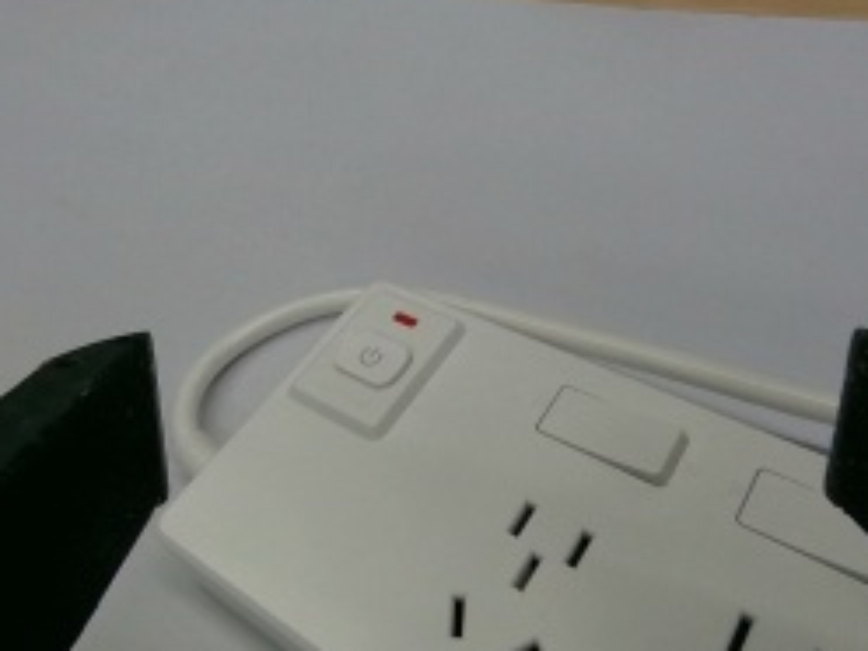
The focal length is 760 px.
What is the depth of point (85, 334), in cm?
24.5
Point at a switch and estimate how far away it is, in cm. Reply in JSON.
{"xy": [628, 439], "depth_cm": 15.9}
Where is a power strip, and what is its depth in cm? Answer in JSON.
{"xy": [526, 547], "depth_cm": 14.9}
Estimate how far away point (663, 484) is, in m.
0.153
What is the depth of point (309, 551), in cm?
15.7
